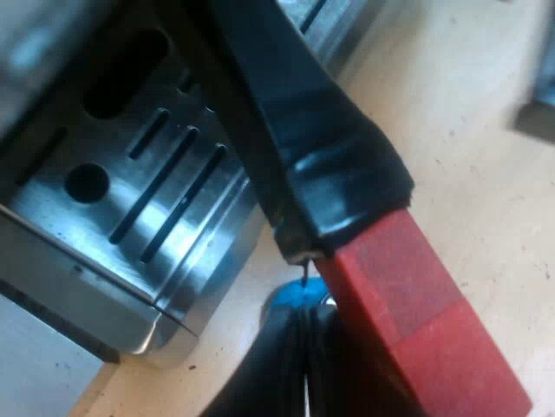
I'm trying to tell which is farther from the camera, the surface at x=524, y=148 or the surface at x=17, y=58.

surface at x=524, y=148

Where in the image do you see the pale table, and how far from the camera (in inches)?

x=468, y=174, 12.8 inches

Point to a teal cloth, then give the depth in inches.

no teal cloth visible

What is the distance between the camera and the surface at x=17, y=348 (inches)? Just the number.

8.7

